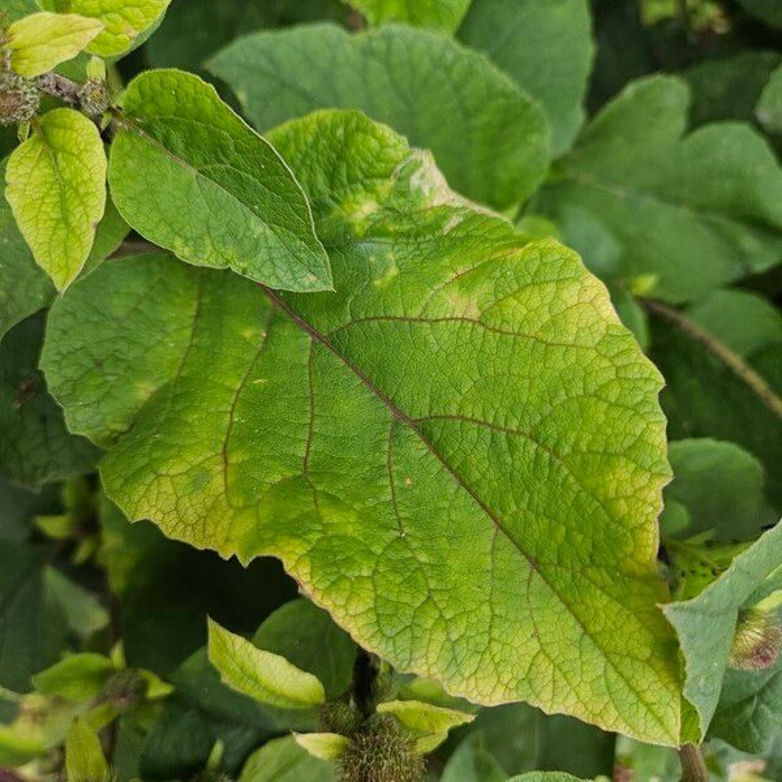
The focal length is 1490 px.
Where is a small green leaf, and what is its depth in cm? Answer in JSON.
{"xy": [399, 98], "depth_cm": 45.5}
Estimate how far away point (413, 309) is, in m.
0.371
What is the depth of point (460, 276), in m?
0.369
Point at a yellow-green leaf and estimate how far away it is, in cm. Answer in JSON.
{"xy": [59, 192], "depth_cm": 34.1}
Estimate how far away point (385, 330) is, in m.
0.372
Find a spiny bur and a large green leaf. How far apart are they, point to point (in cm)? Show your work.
Spiny bur: pixel (755, 640), depth ≈ 36.0 cm
Large green leaf: pixel (403, 435), depth ≈ 36.2 cm
Difference across the image ≈ 9.8 cm
Depth difference = 36.2 - 36.0 = 0.2 cm
Distance = sqrt(difference across the image^2 + depth difference^2) = sqrt(9.8^2 + 0.2^2) = 9.8 cm
